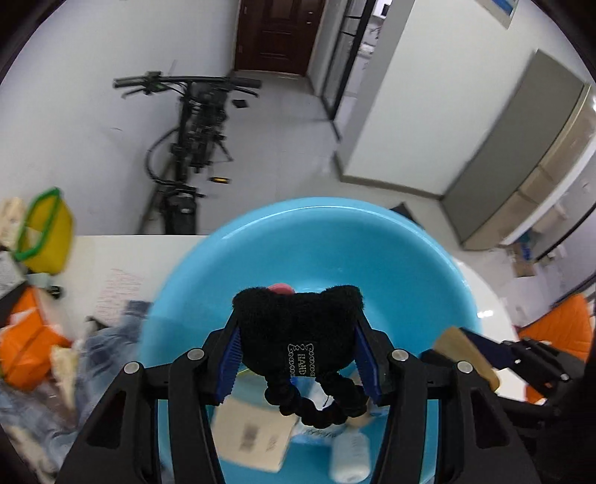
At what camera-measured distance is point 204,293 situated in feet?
0.51

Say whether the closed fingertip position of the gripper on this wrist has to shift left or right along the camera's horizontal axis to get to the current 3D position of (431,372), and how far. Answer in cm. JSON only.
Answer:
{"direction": "right", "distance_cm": 5.0}

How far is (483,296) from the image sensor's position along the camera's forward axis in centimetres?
37.3

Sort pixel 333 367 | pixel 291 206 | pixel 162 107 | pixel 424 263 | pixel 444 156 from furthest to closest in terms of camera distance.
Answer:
1. pixel 444 156
2. pixel 162 107
3. pixel 424 263
4. pixel 291 206
5. pixel 333 367

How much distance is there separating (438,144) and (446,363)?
5.490 ft

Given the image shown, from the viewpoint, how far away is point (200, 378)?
0.217 feet

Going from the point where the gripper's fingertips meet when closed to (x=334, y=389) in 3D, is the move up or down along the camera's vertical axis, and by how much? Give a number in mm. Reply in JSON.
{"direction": "down", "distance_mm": 32}

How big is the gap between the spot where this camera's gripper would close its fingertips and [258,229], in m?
0.07

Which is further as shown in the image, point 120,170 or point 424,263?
point 120,170

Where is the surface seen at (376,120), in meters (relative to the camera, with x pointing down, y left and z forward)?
(-0.788, -0.472, 1.154)

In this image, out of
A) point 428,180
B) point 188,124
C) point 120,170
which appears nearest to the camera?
point 188,124

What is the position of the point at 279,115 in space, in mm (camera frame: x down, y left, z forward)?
(-1358, 183, 2000)

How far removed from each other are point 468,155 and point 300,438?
1.96 metres

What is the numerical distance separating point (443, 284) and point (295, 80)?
365.2 cm

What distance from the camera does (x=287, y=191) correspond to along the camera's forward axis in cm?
143.6

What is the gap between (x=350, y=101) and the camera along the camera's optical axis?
216.7 centimetres

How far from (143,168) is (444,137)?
75.36 inches

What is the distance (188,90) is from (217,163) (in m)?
1.00

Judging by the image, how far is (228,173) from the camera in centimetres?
144.1

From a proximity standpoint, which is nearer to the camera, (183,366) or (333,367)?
(183,366)

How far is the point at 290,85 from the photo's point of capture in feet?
8.50

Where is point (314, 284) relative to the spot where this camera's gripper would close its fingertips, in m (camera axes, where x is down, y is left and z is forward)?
(0.002, -0.019, 0.127)

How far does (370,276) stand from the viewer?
238mm

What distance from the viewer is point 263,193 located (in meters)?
1.39

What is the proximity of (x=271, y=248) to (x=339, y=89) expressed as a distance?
2.34m

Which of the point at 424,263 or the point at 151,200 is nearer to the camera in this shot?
the point at 424,263

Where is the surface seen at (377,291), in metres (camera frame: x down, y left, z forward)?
(0.046, -0.092, 0.249)
